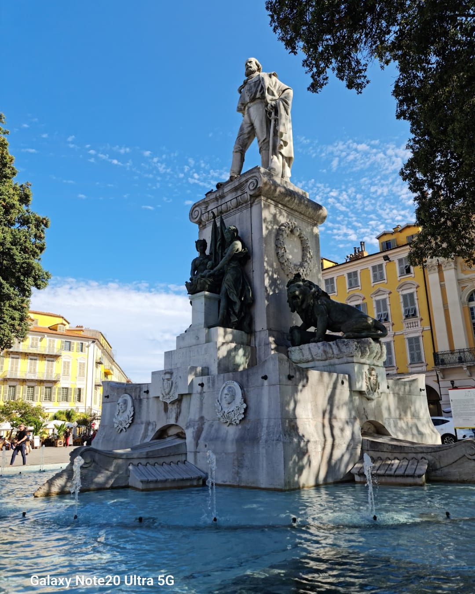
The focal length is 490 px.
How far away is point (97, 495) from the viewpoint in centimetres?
693

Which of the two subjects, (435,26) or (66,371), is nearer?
(435,26)

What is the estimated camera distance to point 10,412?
40000 millimetres

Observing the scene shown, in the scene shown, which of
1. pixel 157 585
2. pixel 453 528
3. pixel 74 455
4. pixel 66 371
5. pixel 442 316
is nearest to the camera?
pixel 157 585

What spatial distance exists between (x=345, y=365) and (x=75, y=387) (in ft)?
180

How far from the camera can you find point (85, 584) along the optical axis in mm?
3174

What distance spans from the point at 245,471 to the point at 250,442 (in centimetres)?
42

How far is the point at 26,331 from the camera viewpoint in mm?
20750

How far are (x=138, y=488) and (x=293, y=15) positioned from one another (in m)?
9.38

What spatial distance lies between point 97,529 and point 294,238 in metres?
8.00

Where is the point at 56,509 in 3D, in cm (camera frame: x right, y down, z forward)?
(-216, 253, 583)

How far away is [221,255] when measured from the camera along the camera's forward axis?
428 inches

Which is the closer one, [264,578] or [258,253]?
[264,578]

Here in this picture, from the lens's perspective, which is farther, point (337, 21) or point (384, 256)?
point (384, 256)

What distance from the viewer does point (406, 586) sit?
9.84 feet

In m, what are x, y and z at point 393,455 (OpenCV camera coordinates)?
(2.51, 2.55, 7.86)

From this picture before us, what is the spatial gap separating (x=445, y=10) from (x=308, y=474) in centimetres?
805

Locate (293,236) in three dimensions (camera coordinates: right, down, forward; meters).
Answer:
(1.30, -1.41, 11.33)

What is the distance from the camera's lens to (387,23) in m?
9.88

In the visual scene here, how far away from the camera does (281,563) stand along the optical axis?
3.50m

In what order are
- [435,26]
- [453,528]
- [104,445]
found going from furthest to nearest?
[104,445] → [435,26] → [453,528]

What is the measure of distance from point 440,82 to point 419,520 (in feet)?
25.8

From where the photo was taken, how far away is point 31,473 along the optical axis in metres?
11.8
